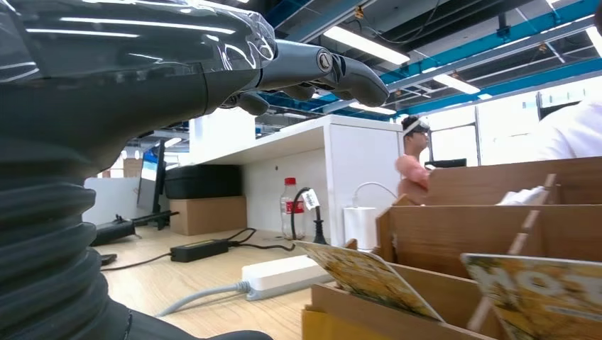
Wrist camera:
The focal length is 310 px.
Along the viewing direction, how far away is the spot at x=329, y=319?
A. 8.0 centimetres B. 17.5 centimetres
B. 17.5 centimetres
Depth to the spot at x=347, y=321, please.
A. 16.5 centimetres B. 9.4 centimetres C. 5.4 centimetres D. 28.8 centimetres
A. 16.5 centimetres
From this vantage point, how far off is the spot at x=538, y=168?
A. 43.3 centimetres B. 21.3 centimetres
B. 21.3 centimetres
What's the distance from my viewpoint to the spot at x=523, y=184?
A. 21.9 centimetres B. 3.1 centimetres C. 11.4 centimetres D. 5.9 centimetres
A. 21.9 centimetres
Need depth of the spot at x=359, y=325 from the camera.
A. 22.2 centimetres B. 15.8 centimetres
B. 15.8 centimetres
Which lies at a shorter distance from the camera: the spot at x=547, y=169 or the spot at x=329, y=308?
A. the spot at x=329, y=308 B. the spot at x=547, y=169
A. the spot at x=329, y=308
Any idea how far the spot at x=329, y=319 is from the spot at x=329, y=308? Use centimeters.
0.6 centimetres.
